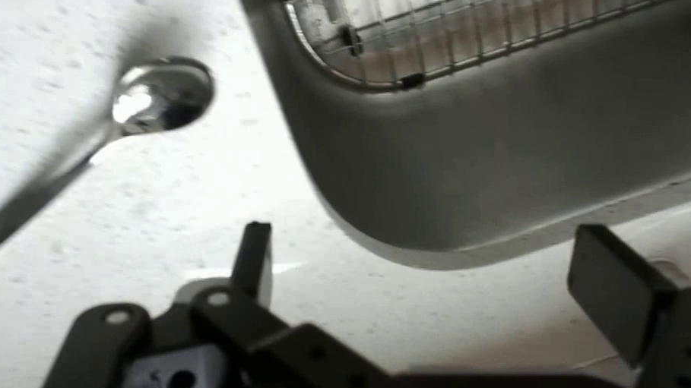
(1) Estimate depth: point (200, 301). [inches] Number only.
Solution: 4.4
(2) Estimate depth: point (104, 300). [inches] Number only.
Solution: 11.8
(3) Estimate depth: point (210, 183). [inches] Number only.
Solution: 10.7
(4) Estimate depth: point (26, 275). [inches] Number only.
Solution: 11.0
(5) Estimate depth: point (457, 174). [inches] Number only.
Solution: 16.4
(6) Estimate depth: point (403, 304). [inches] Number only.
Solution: 13.6
